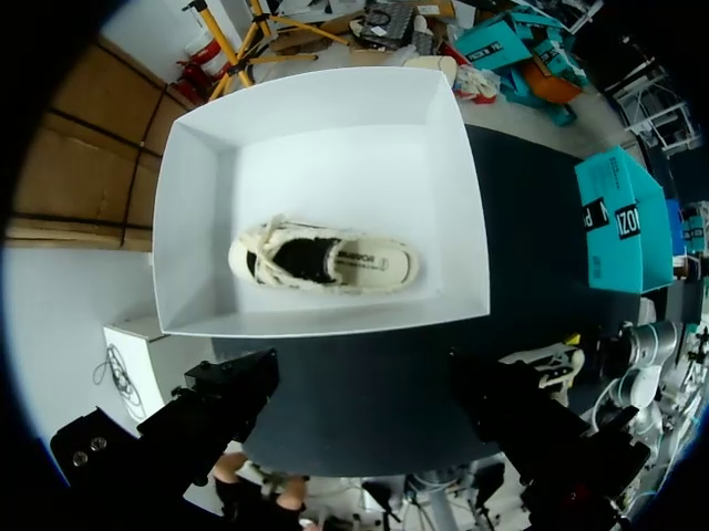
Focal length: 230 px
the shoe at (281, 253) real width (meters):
0.07
